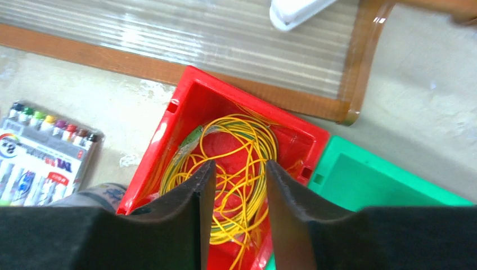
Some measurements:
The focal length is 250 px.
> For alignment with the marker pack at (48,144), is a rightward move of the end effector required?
no
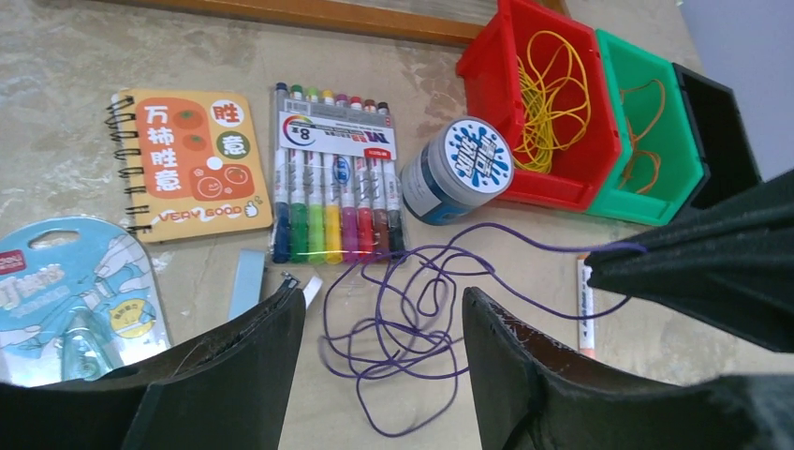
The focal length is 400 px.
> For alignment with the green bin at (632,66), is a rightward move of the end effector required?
yes
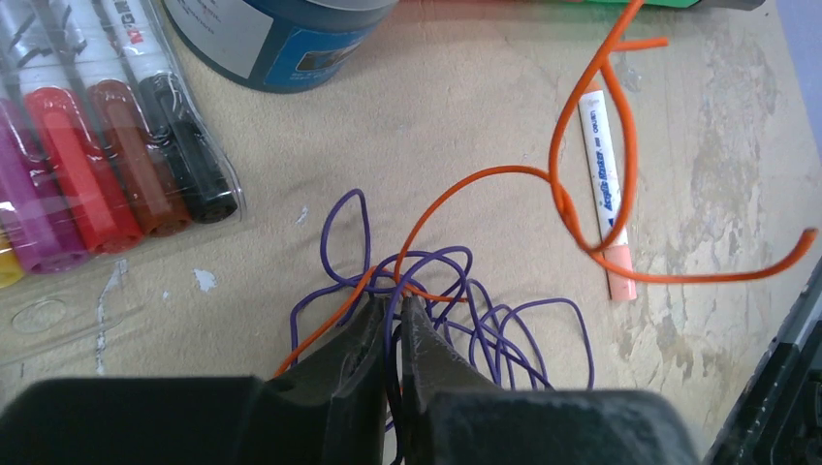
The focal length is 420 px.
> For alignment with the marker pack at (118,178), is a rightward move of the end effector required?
no
